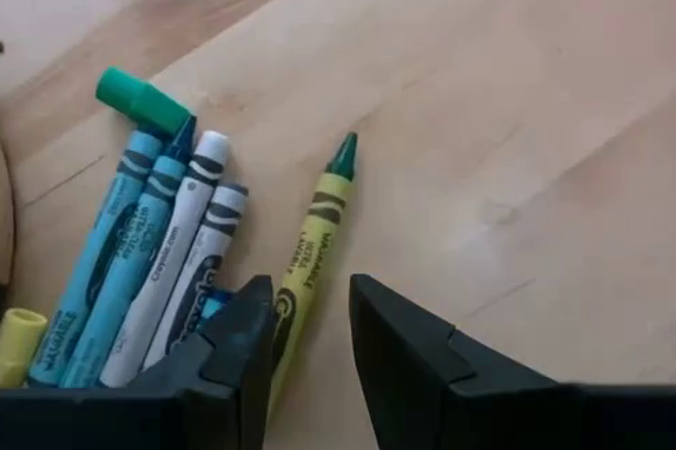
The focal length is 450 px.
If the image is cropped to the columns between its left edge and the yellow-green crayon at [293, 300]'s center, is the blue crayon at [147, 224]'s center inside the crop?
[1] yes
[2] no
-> 1
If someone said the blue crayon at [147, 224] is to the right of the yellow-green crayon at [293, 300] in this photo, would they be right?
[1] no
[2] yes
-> 1
